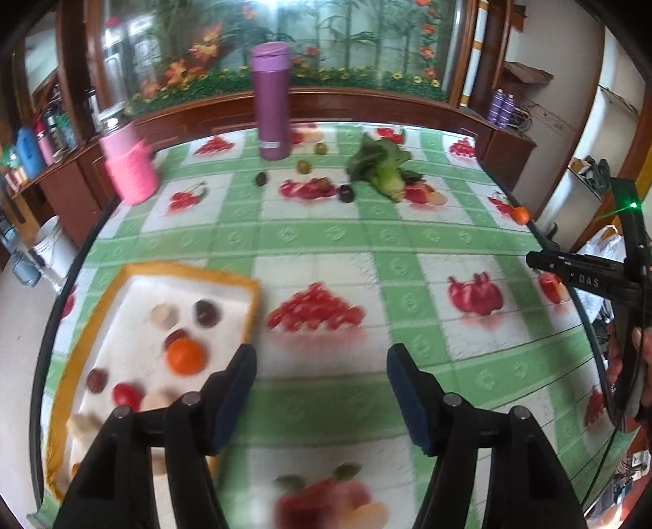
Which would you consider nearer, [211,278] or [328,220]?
[211,278]

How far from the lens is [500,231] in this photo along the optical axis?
1.168ft

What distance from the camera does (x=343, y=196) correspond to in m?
0.35

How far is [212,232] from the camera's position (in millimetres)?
308

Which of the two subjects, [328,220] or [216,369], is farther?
[328,220]

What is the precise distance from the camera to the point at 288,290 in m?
0.26

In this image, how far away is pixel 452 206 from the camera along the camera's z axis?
38.3 cm

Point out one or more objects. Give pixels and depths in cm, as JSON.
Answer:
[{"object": "leafy green vegetable", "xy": [382, 166], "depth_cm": 36.0}, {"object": "red fruit", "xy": [127, 393], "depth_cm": 15.0}, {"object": "dark plum-like fruit", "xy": [207, 312], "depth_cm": 21.6}, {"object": "green-checked tablecloth", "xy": [324, 245], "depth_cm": 30.1}, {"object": "purple bottle", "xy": [270, 100], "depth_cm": 34.9}, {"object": "pink cup", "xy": [131, 171], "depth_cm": 30.6}]

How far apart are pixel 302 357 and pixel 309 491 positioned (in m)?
0.12

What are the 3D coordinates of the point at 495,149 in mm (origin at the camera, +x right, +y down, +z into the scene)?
(932, -655, 1077)

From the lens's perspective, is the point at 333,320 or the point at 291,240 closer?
the point at 333,320

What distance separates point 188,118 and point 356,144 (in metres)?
0.93

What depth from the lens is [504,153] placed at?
1090 mm

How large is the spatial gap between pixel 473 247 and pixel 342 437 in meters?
0.30

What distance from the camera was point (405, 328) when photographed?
23.8cm

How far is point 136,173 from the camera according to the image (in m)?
0.32

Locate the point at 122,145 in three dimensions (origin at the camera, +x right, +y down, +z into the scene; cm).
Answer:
(-31.4, -19.5, 26.9)

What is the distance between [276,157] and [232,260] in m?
0.25
